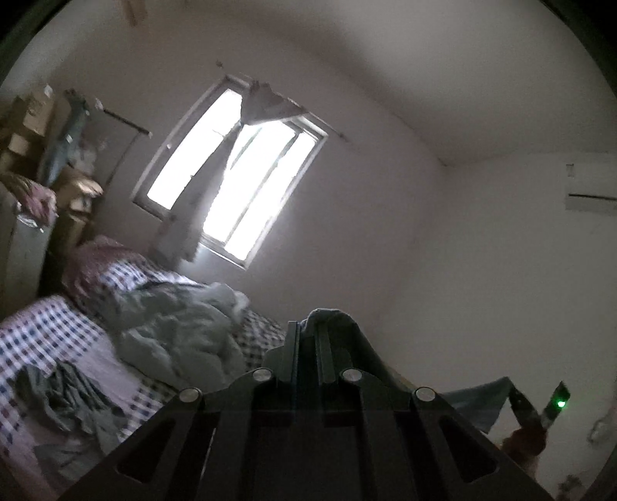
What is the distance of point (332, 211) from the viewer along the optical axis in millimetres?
1707

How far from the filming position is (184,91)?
121.1 cm

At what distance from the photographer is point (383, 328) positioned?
5.943ft

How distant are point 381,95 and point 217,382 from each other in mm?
2387

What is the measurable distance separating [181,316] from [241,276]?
698mm

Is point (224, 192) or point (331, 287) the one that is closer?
point (224, 192)

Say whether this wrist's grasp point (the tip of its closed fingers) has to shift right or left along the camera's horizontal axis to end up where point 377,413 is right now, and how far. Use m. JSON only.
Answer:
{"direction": "right", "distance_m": 0.021}

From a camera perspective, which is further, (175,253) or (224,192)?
(224,192)

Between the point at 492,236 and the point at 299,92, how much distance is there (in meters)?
1.808

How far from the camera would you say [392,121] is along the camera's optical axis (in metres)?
1.780

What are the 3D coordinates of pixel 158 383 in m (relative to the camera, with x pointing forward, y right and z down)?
(0.697, -0.546, 0.438)

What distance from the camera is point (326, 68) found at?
4.950 feet

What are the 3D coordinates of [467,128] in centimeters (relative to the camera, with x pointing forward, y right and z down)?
(142.1, 141.5, -120.0)

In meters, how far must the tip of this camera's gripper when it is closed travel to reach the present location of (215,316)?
0.852

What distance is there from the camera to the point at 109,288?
795 mm

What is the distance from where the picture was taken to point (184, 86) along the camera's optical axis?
1196 mm

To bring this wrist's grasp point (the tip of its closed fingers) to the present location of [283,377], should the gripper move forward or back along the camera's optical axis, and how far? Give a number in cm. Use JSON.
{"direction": "back", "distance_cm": 5.3}

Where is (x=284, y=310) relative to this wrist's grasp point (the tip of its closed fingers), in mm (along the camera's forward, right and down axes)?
(1544, -137, 267)

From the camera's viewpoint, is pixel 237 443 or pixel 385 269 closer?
pixel 237 443

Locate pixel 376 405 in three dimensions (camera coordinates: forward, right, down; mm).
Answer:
(58, 21, 40)

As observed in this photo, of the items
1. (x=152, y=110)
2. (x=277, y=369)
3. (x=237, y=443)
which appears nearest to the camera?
(x=237, y=443)

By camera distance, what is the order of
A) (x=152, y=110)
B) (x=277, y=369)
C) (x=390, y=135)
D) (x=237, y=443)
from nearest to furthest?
1. (x=237, y=443)
2. (x=277, y=369)
3. (x=152, y=110)
4. (x=390, y=135)

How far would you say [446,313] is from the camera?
54.33 inches

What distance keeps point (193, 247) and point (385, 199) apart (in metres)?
1.516

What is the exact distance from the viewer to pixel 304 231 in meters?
1.659

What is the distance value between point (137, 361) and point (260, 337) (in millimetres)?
671

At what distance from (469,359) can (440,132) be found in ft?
6.277
